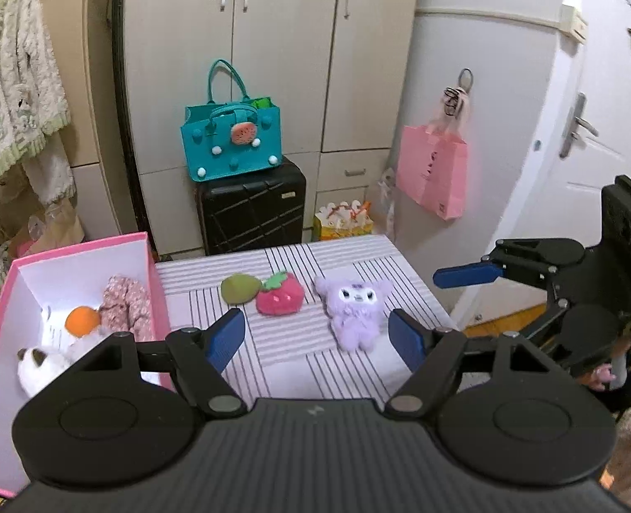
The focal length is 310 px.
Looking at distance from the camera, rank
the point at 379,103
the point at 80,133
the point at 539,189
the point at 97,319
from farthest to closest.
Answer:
the point at 379,103 > the point at 80,133 > the point at 539,189 > the point at 97,319

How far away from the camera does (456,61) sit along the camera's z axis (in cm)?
80.3

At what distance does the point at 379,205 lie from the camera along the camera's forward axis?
1.29 m

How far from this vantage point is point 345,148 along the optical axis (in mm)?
1174

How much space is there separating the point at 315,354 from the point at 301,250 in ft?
0.61

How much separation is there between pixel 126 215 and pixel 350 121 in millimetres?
1012

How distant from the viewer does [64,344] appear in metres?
0.28

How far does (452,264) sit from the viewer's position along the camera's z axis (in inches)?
40.61

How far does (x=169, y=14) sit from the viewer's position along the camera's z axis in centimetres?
60.9

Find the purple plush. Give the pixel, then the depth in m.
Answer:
(354, 309), 0.363 m

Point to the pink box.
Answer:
(155,276)

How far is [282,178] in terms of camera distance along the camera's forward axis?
3.027 feet

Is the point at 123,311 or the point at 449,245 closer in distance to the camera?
the point at 123,311

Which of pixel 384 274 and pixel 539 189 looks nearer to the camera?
pixel 384 274

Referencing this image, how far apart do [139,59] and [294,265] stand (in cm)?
78.6

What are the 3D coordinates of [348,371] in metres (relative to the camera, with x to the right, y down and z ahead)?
(0.037, 0.130, 0.333)

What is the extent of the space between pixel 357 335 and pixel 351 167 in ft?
3.33

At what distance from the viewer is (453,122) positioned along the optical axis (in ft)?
2.82

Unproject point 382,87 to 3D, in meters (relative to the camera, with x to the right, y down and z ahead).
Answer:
(0.260, -0.647, 1.044)
